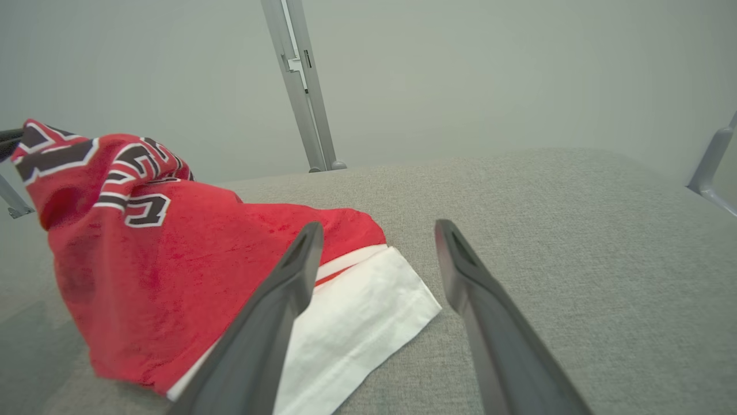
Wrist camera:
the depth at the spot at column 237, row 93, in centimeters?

63.8

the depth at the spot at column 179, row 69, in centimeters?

61.5

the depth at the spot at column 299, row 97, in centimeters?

64.2

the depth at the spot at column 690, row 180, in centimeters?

66.7

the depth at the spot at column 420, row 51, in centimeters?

57.8

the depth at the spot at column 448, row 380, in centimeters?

15.7

